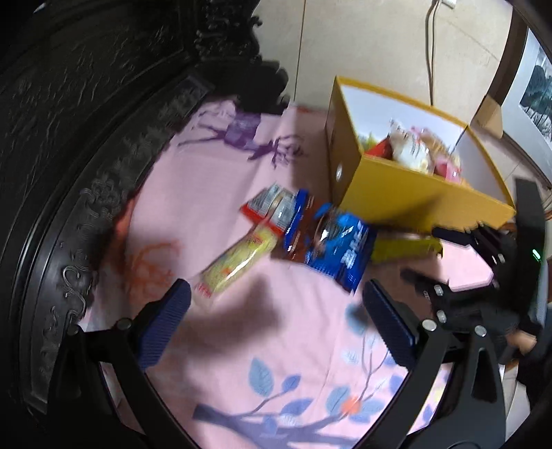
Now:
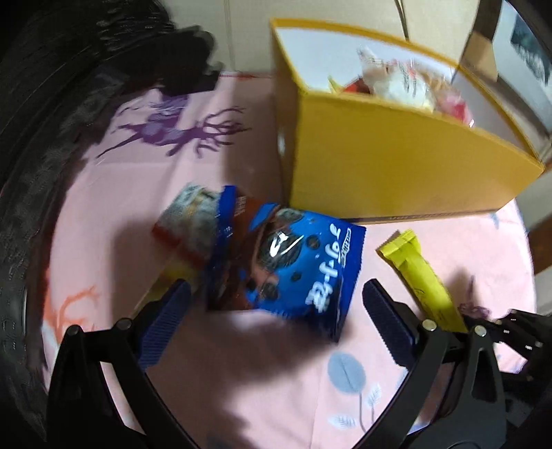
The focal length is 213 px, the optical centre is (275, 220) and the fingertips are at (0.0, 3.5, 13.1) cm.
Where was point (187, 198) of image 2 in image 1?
[275, 192]
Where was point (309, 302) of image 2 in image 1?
[342, 261]
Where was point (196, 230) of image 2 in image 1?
[279, 212]
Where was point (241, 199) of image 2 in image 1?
[311, 199]
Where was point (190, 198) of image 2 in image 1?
[277, 192]
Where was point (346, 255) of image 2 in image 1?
[363, 243]
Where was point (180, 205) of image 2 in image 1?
[270, 196]
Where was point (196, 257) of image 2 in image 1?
[276, 228]
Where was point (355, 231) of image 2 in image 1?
[371, 230]
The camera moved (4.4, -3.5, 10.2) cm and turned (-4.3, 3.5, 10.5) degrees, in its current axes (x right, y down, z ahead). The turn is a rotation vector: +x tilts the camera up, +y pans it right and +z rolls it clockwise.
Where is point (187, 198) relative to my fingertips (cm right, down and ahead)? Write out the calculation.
In image 1: (275, 192)
Lens distortion: too large to triangulate
Estimated depth: about 15.5 cm
Right of the camera: about -6.8 cm
Down from the camera: about -1.7 cm
Offset = (right, down, depth) - fingertips = (-6.8, -1.7, 15.5) - (0.0, 3.5, 13.1) = (-6.8, -5.2, 2.4) cm
Between the fingers? no
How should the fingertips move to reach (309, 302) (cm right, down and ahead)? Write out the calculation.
In image 1: (342, 261)
Lens distortion: small
Corrected for the turn = (342, 261) rotated by (4.3, -3.5, -10.5) degrees = (332, 233)
Parallax in y = 233 - 302 = -69 px
Pixels from centre = 233 - 220 = 13 px
Depth = (focal length * move down - pixels from centre * move ahead) / parallax = (213 * (-3.5) - 13 * 10.2) / (-69) = (-745.5 - 132.6) / (-69) = -878.1 / (-69) = 12.7 cm
Right of the camera: about 2.2 cm
Down from the camera: about 5.2 cm
Offset = (right, down, depth) - fingertips = (2.2, 5.2, 12.7) - (0.0, 3.5, 13.1) = (2.2, 1.7, -0.4) cm
Between the fingers? maybe
